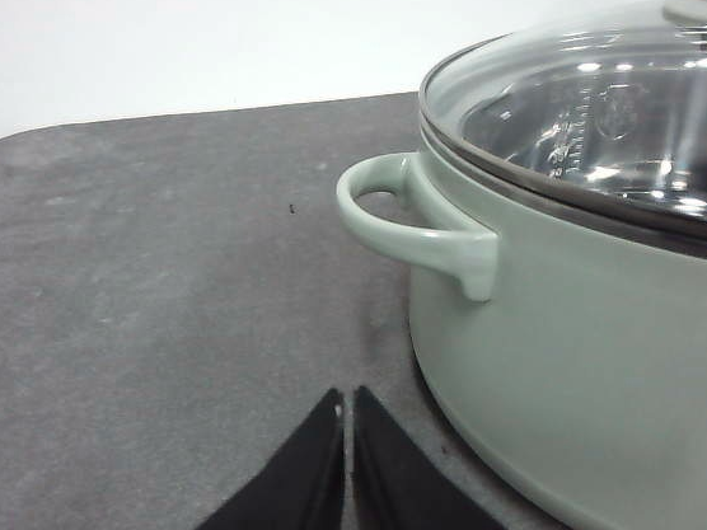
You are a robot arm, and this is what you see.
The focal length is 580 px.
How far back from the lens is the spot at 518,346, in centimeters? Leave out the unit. 18.4
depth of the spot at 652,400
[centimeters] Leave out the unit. 15.8
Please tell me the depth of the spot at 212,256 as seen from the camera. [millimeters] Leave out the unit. 421
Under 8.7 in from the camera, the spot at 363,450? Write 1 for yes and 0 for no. 1
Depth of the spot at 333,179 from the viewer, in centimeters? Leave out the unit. 52.1
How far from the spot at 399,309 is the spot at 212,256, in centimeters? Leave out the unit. 15.2
